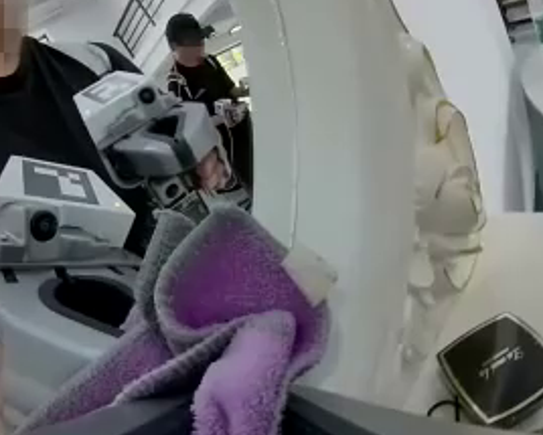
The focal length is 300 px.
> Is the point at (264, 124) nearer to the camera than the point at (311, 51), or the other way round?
The point at (311, 51)
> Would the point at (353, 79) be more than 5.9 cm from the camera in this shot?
Yes
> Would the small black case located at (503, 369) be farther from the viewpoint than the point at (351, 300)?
Yes
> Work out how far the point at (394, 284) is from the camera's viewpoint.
12.3 cm
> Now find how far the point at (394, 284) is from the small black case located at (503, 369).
11.6 cm
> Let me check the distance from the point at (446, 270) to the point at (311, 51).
16.0 cm
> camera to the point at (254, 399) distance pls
7.4 cm
